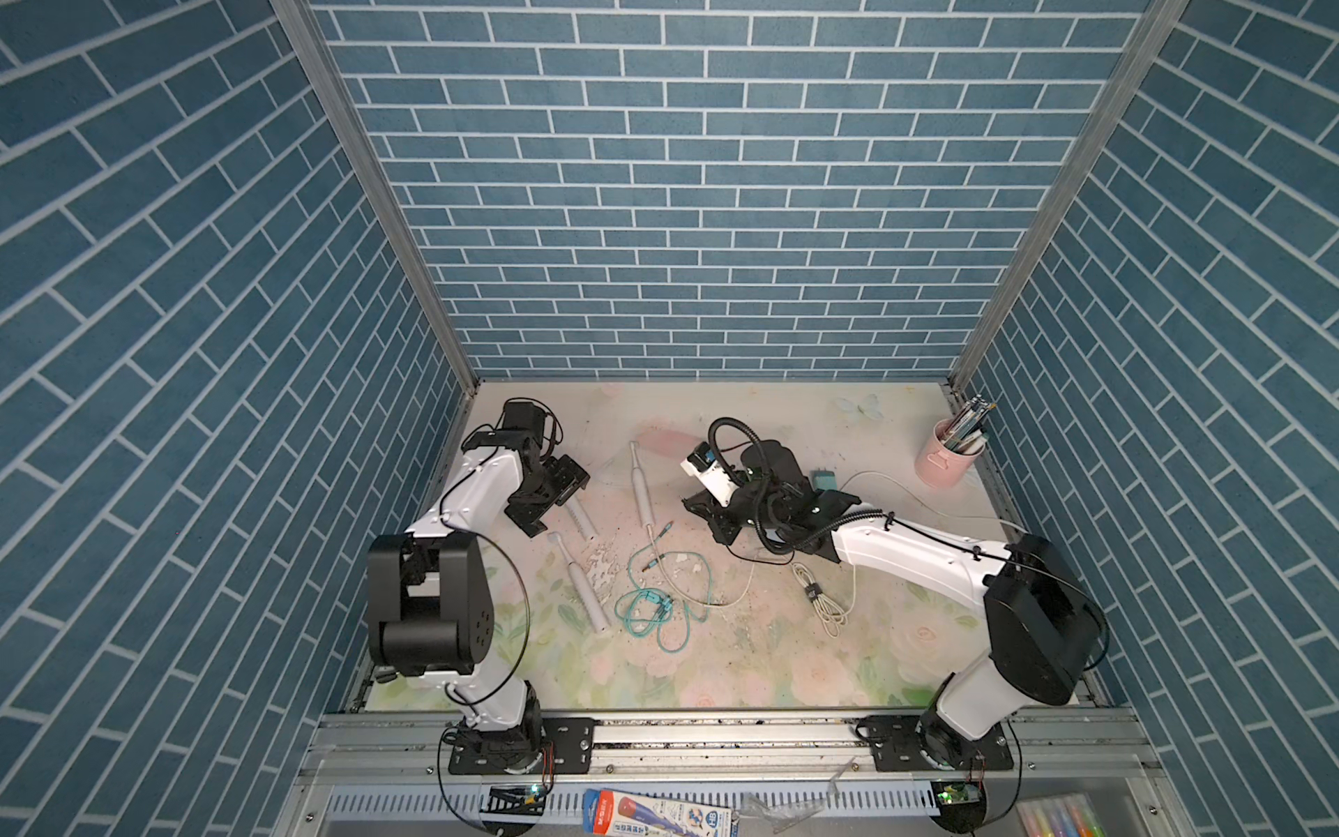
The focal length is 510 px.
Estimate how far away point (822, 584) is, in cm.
92.3
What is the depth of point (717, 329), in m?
1.159
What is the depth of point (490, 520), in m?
0.572
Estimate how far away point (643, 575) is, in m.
0.927
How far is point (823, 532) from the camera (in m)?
0.596
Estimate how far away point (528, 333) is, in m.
1.172
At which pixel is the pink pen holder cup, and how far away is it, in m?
(936, 466), 1.002 m
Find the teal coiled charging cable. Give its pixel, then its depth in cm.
(639, 608), 88.8 cm
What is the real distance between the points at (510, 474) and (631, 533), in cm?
39.3
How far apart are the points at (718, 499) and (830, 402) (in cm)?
58.7
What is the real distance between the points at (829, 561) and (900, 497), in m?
0.479
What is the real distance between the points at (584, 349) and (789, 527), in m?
0.742
